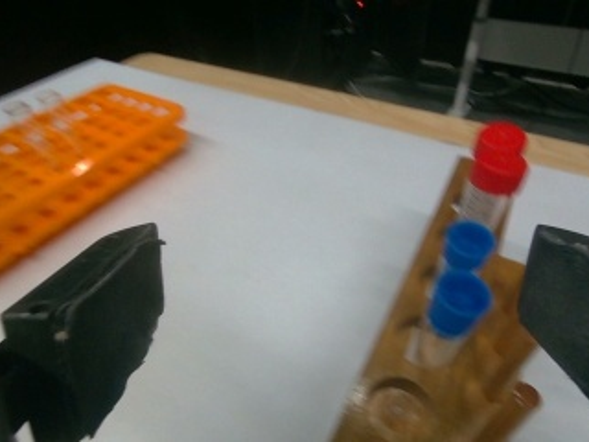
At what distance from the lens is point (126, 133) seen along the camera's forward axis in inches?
14.26

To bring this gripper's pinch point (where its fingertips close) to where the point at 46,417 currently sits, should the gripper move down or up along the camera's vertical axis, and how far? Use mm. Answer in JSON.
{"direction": "down", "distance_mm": 23}

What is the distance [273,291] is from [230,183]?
0.444 ft

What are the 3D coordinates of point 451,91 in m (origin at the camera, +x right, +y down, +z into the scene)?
(0.742, -0.613, 1.871)

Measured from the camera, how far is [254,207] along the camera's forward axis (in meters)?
0.347

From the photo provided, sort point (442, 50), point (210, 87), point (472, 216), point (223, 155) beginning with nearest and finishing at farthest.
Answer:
point (472, 216), point (223, 155), point (210, 87), point (442, 50)

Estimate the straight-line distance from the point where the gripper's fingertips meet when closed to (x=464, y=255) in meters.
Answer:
0.055

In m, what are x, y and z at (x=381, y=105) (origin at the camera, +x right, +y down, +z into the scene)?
(0.114, -0.150, 0.519)

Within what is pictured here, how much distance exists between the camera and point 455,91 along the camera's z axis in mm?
1870

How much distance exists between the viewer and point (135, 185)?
37.9 centimetres

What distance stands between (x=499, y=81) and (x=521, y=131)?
6.713 feet

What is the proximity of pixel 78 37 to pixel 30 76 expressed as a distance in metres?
0.209

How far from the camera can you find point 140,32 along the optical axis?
1.425 metres

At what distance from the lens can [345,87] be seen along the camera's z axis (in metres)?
1.955

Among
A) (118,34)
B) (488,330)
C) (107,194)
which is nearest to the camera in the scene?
(488,330)

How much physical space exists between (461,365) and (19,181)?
1.108 ft

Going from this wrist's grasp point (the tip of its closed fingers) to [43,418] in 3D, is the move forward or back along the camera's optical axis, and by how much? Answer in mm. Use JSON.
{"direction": "back", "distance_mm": 52}

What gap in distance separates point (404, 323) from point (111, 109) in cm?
36.3

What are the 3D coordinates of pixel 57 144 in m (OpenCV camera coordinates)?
(-0.206, -0.067, 0.348)

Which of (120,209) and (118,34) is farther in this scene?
(118,34)

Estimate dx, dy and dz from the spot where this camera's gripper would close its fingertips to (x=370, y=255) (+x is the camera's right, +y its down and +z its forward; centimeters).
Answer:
(4.7, 1.9, 18.7)

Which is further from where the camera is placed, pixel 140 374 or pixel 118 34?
pixel 118 34

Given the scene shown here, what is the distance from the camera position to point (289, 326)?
25.7cm

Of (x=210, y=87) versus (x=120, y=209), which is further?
(x=210, y=87)

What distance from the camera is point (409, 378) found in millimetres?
140

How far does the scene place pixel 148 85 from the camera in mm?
548

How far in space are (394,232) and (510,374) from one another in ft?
0.481
